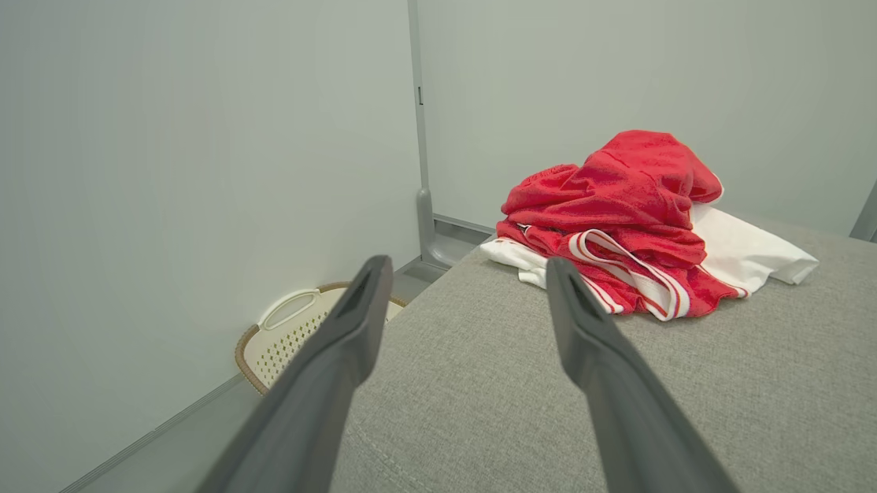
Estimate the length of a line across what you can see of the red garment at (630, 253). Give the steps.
Physical span: about 14.5 cm
Opposite edges: (586, 161), (662, 319)
Span in pixels = sqrt((662 - 586)^2 + (319 - 161)^2) = 175 px
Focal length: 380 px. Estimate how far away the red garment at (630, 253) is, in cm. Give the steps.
Distance from the camera = focal length * physical span / span in pixels = 380 * 14.5 / 175 = 31.5 cm
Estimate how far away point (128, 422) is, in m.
0.506
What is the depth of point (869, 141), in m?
0.593
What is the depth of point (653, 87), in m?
0.729
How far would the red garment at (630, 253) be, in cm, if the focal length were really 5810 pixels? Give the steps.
Distance from the camera = focal length * physical span / span in pixels = 5810 * 14.5 / 175 = 481.4 cm
